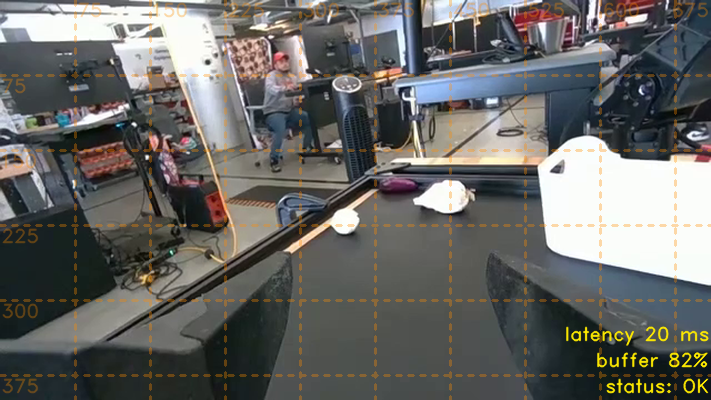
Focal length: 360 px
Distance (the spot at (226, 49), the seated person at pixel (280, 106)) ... 2.04m
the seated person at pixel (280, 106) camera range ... 3.66m
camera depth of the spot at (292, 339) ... 0.29m
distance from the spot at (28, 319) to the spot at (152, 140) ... 1.62m
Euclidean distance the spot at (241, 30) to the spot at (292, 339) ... 5.71m
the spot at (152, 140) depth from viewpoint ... 3.02m
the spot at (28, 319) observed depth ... 1.87m
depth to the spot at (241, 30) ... 5.12m
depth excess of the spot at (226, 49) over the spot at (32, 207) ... 2.83m
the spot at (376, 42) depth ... 4.57m
